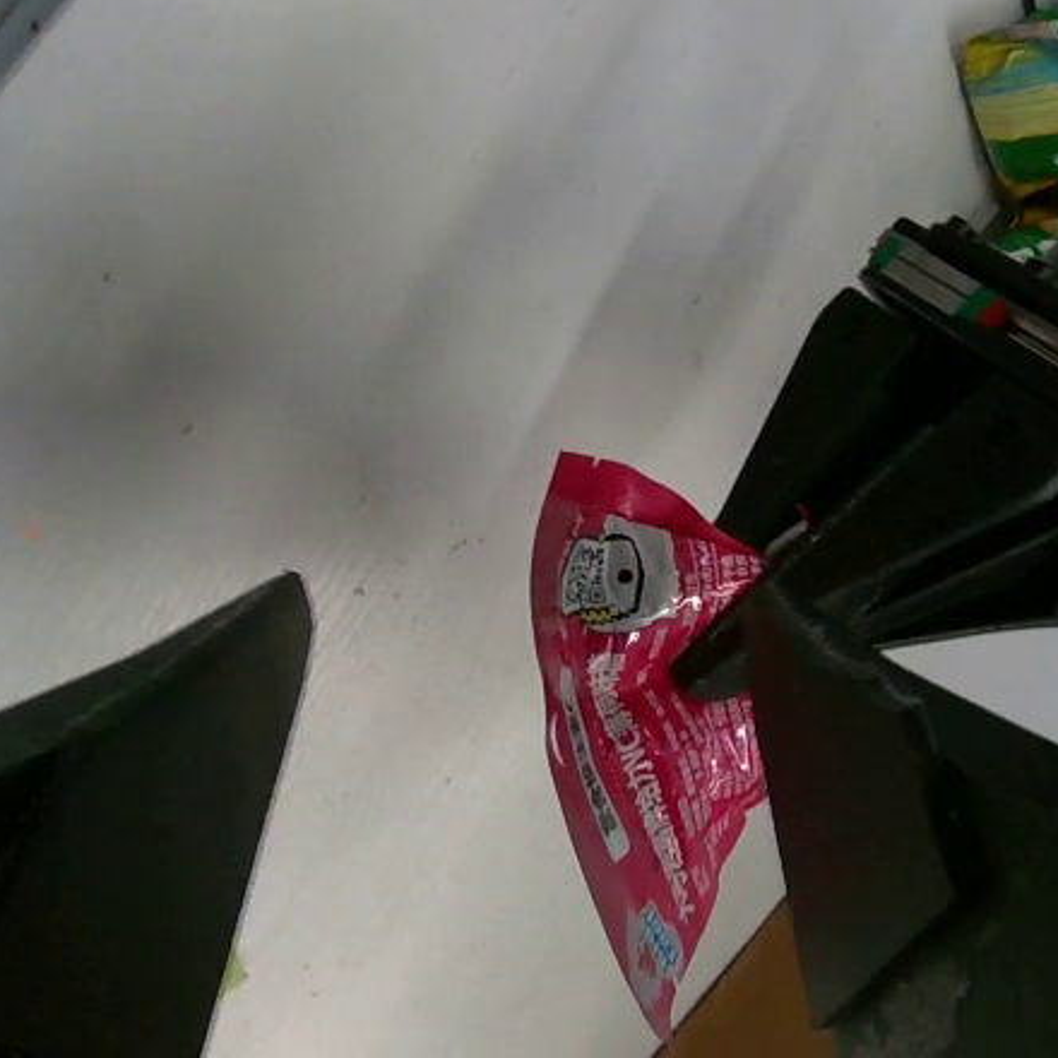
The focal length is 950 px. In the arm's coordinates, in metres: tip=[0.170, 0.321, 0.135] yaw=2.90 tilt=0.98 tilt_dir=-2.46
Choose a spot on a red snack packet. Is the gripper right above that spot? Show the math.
Red snack packet: at (655, 768)
Where the gripper would land: (235, 504)
Offset right in the picture ≈ 0.024 m
Offset up in the picture ≈ -0.033 m
Picture right, in the arm's axes = (cos(yaw), sin(yaw)) = (cos(2.90), sin(2.90)) = (-0.971, 0.239)
Picture up, in the arm's axes = (-sin(yaw), cos(yaw)) = (-0.239, -0.971)
Move = offset right × picture right + offset up × picture up = 0.024 × (-0.971, 0.239) + (-0.033) × (-0.239, -0.971) = (-0.015, 0.038) m
Goal = tip + move = (0.170, 0.321) + (-0.015, 0.038) = (0.155, 0.359) m
Length of the move = √((-0.015)² + 0.038²) = 0.041 m
Lined up (within 0.02 m)? 0.041 ≥ 0.02, so no
